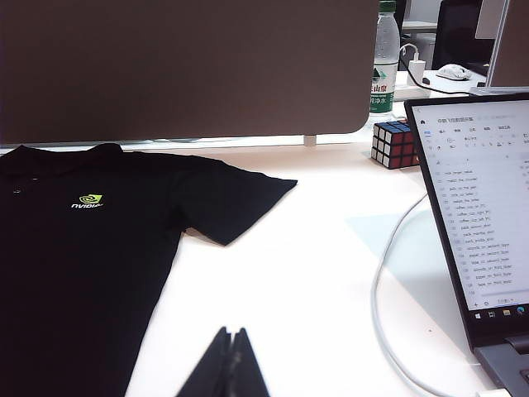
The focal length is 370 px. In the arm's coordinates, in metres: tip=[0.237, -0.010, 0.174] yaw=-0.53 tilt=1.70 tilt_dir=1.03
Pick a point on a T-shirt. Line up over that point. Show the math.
T-shirt: pixel (94, 219)
Spot straight below the gripper: below the image
Offset right in the image ≈ -0.211 m
Offset up in the image ≈ 0.333 m
Image right, in the arm's axes = (cos(yaw), sin(yaw)) = (cos(-0.53), sin(-0.53)) = (0.863, -0.506)
Image up, in the arm's axes = (-sin(yaw), cos(yaw)) = (0.506, 0.863)
Move = offset right × image right + offset up × image up = -0.211 × (0.863, -0.506) + 0.333 × (0.506, 0.863) = (-0.014, 0.394) m
New position = tip + move = (0.237, -0.010) + (-0.014, 0.394) = (0.223, 0.384) m
Distance to move = √((-0.014)² + 0.394²) = 0.394 m
Lined up already (within 0.02 m)? 0.394 ≥ 0.02, so no
